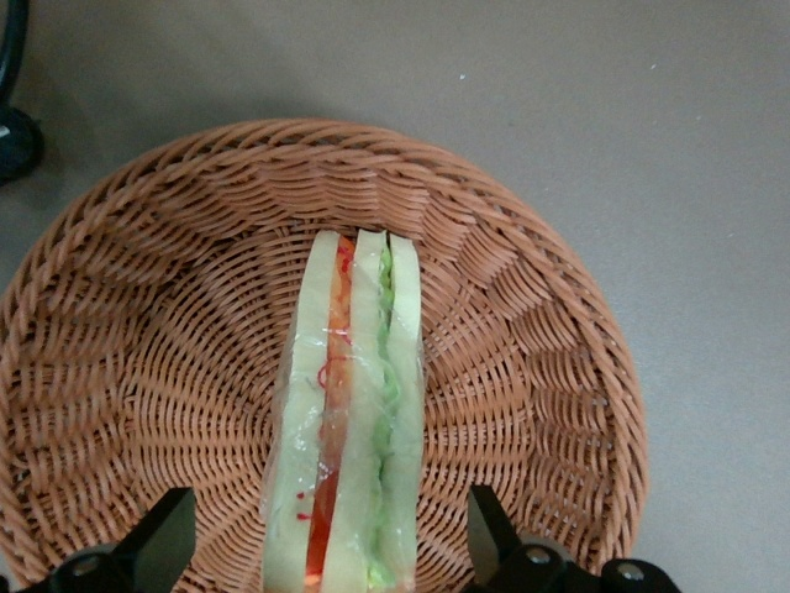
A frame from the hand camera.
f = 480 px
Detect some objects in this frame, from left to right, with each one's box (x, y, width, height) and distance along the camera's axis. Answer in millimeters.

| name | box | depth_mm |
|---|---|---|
| brown wicker basket | [0, 120, 647, 472] | 244 |
| wrapped sandwich | [263, 231, 160, 362] | 147 |

